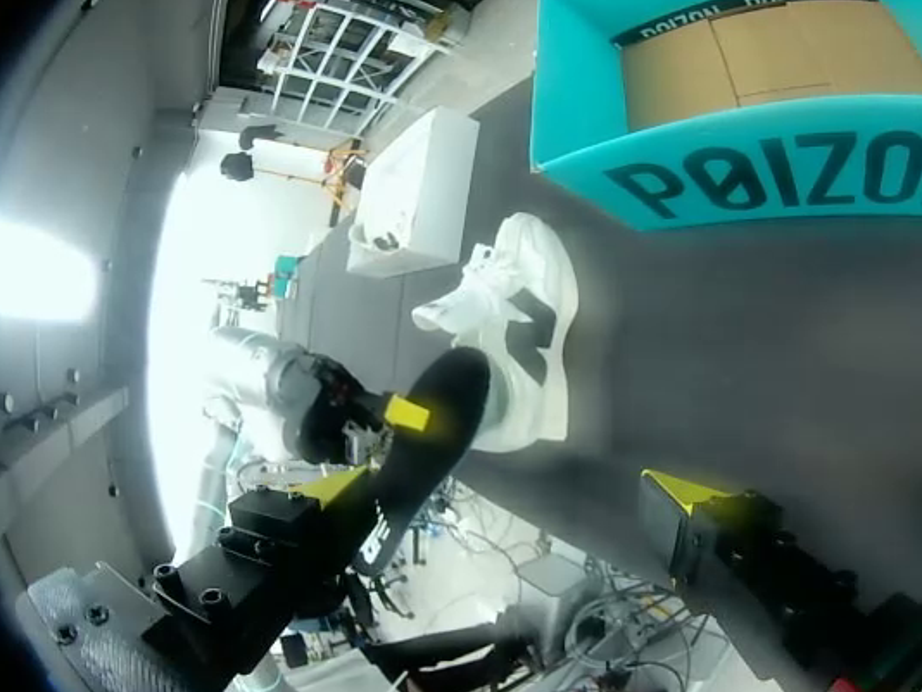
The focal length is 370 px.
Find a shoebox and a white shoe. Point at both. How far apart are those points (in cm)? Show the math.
Shoebox: pixel (732, 73), depth ≈ 25.1 cm
White shoe: pixel (517, 289), depth ≈ 40.3 cm
Gap across the image ≈ 32.1 cm
Depth gap = 40.3 - 25.1 = 15.2 cm
Straight-line distance = sqrt(gap across the image^2 + depth gap^2) = sqrt(32.1^2 + 15.2^2) = 35.5 cm
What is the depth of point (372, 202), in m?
0.792
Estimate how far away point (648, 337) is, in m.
0.348
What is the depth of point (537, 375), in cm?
39.3
